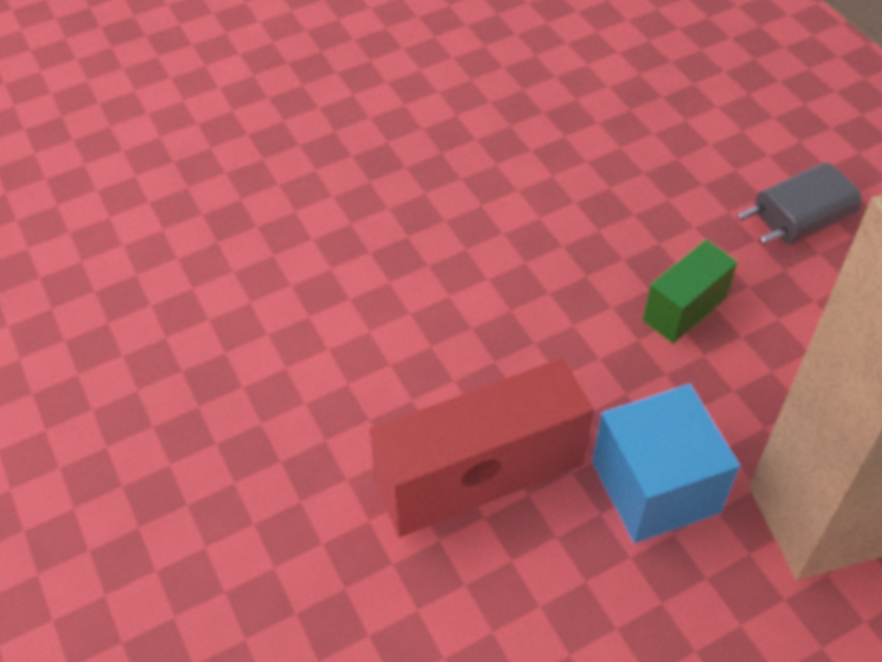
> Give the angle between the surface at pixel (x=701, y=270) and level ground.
0 deg
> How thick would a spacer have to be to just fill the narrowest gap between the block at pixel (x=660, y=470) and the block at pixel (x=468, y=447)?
4 mm
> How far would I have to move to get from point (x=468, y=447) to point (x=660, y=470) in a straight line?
83 mm
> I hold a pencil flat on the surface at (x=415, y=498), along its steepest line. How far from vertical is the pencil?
0 deg
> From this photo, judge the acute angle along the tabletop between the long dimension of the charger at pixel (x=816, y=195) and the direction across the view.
29 deg
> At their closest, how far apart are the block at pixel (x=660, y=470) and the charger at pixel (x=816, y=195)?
126 mm
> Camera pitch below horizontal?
55 deg
